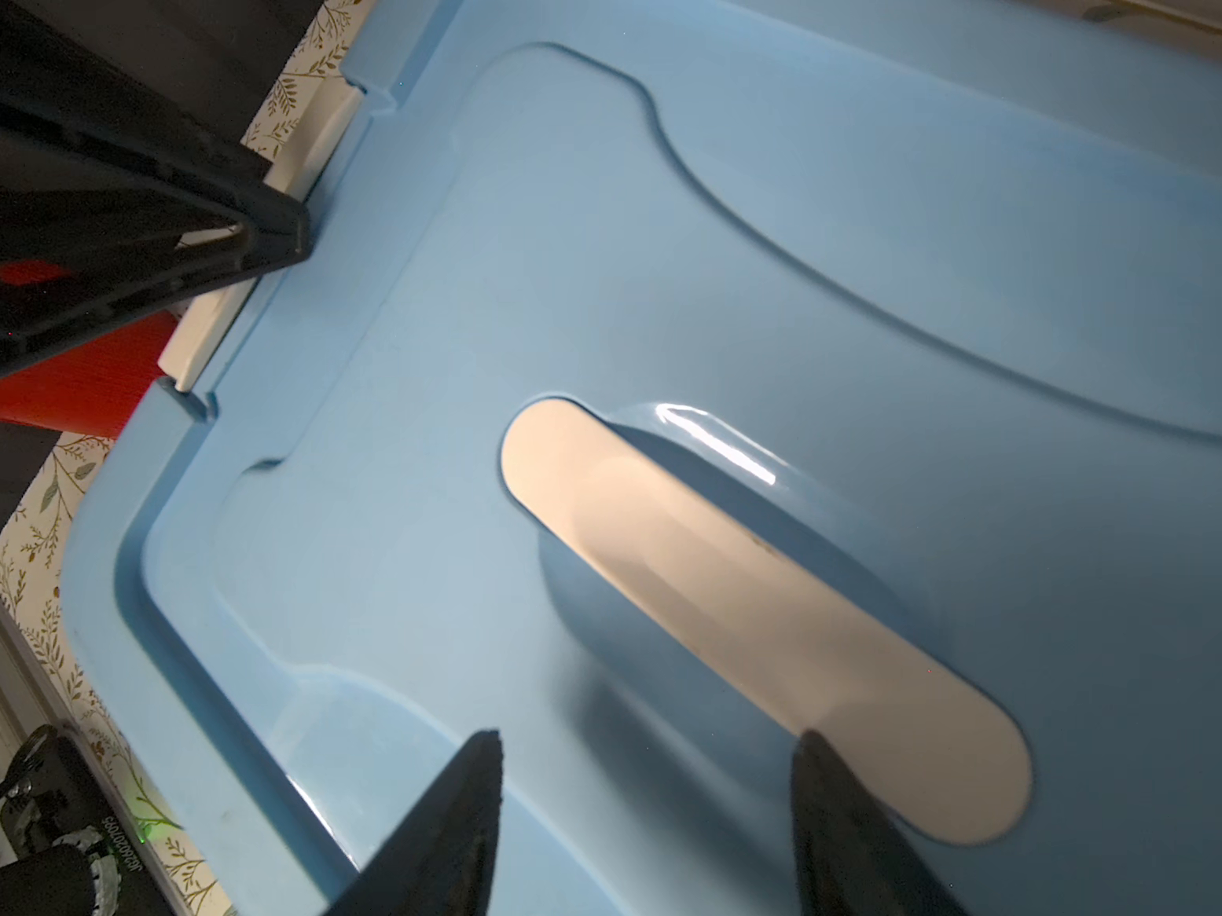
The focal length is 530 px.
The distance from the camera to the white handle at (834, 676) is 3.8 inches.
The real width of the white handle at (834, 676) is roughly 1.0 inches.
